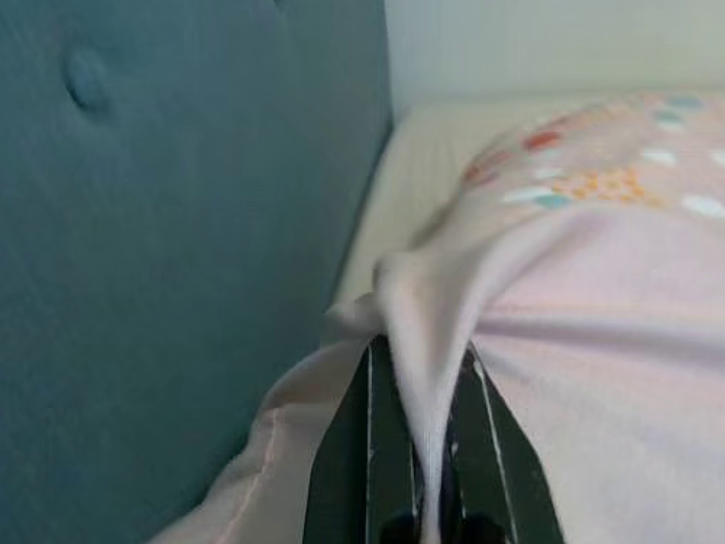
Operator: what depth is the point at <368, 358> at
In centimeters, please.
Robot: It's roughly 9.1 cm from the lens.
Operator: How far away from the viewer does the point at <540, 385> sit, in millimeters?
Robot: Around 115 mm.
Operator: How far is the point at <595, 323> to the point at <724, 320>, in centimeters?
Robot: roughly 3.4 cm
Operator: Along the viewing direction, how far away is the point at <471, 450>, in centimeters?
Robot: 7.6 cm, roughly.
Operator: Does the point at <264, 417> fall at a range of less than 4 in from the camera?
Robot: no
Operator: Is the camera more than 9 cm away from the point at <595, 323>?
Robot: yes
